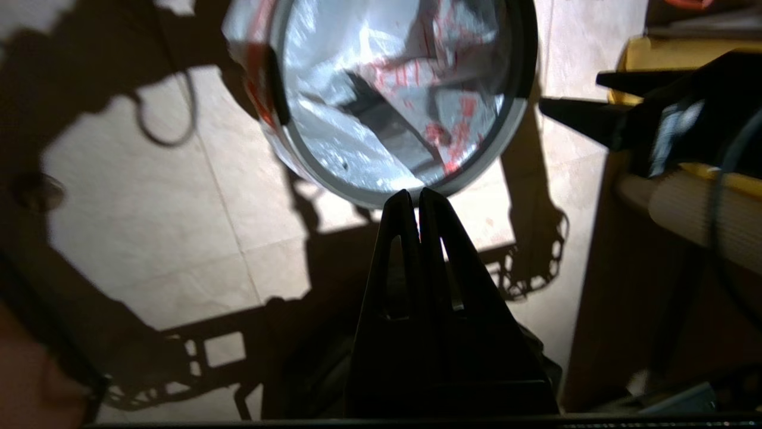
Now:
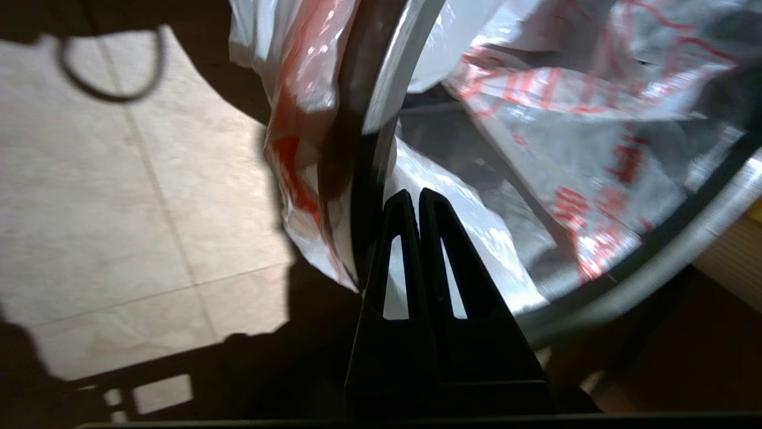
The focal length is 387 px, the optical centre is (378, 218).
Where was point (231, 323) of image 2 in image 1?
[269, 287]
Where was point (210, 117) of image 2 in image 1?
[243, 131]
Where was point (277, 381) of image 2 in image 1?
[309, 341]
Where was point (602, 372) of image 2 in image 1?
[647, 371]
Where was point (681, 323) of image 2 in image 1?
[705, 303]
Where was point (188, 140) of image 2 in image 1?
[231, 147]
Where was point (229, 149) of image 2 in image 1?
[256, 151]
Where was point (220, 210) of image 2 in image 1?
[254, 194]
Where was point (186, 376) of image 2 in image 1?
[239, 334]
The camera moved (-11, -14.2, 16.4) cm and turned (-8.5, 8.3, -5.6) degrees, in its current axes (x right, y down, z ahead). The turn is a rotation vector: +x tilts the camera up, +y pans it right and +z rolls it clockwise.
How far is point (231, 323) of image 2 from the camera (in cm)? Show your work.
In image 1: (269, 287)
Lens distortion: small
Corrected for the turn = (269, 287) rotated by (8.5, -8.3, 5.6) degrees = (204, 217)
Disparity in y = 217 - 323 = -106 px
Pixels from centre = 217 - 218 = -1 px
Depth = (focal length · move down - pixels from centre · move ahead) / disparity = (387 · (-14.2) - (-1) · 16.4) / (-106) = (-5495.4 - (-16.4)) / (-106) = -5479 / (-106) = 51.7 cm
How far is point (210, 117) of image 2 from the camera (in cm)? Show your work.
In image 1: (243, 131)
Lens distortion: small
Corrected for the turn = (243, 131) rotated by (8.5, -8.3, 5.6) degrees = (181, 43)
Disparity in y = 43 - 117 = -74 px
Pixels from centre = 43 - 218 = -175 px
Depth = (focal length · move down - pixels from centre · move ahead) / disparity = (387 · (-14.2) - (-175) · 16.4) / (-74) = (-5495.4 - (-2870)) / (-74) = -2625.4 / (-74) = 35.5 cm
